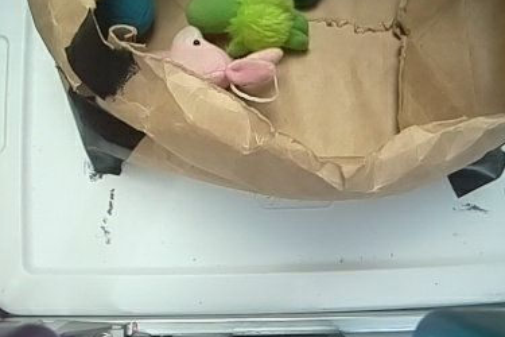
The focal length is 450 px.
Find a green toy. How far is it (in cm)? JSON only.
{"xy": [252, 12], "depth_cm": 25.6}
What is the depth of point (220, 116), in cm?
16.8
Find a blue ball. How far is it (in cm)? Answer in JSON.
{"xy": [127, 3], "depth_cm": 26.4}
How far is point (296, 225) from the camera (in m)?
0.283
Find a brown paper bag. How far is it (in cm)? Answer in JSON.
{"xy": [407, 86], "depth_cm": 28.5}
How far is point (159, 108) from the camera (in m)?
0.176
